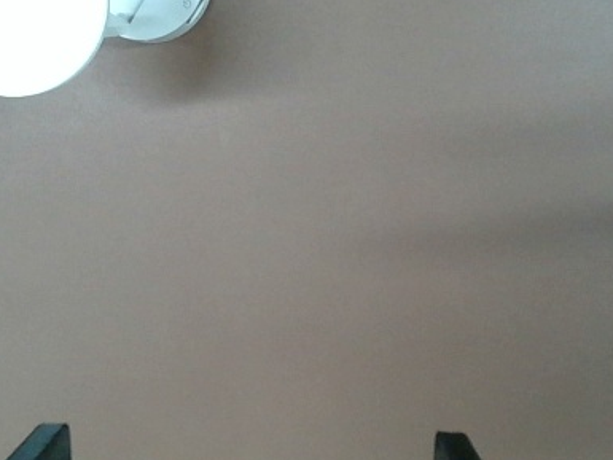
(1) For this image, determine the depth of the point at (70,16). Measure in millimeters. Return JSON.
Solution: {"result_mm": 354}
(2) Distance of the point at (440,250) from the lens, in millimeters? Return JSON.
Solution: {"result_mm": 614}
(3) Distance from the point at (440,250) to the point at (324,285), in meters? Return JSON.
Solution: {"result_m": 0.12}
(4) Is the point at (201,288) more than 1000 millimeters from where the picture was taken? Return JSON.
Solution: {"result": false}
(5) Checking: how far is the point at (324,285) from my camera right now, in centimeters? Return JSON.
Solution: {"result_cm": 62}
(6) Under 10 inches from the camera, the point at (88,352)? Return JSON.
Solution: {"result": false}
